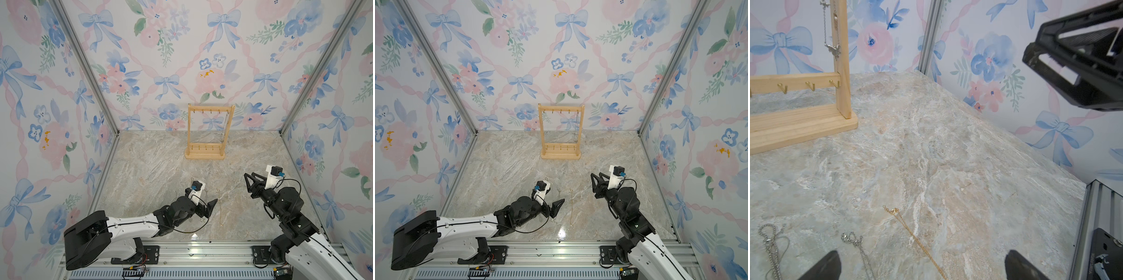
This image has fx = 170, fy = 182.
The lateral correction needed for the pine jewelry display stand at x=767, y=129 is to the left.
The remaining forward travel before the fingers are even with the pine jewelry display stand at x=767, y=129 is 23.3 centimeters.
